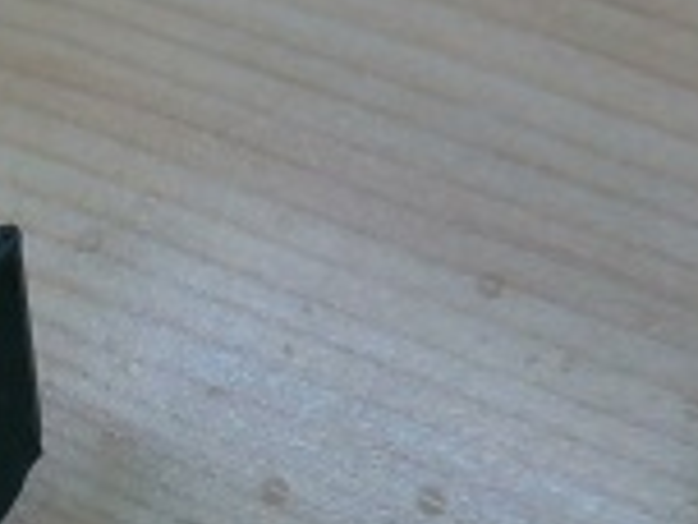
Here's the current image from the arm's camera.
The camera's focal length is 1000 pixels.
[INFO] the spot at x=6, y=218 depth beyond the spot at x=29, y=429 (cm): 4
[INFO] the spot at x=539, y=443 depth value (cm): 11
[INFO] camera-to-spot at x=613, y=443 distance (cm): 11
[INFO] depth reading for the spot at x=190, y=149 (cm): 13
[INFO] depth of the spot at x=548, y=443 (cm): 11
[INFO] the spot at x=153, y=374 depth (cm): 12
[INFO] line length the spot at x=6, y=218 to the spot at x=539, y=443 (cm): 7
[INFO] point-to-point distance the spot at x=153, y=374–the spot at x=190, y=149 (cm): 3
